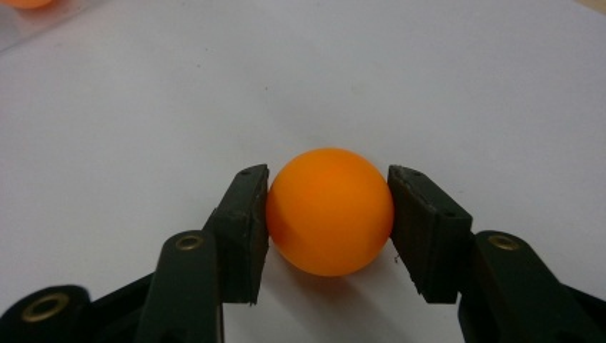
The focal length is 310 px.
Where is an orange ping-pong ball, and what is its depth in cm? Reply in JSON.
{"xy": [329, 212], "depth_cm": 7.2}
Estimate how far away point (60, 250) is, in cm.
11.3
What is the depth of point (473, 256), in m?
0.065
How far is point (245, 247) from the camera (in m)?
0.067
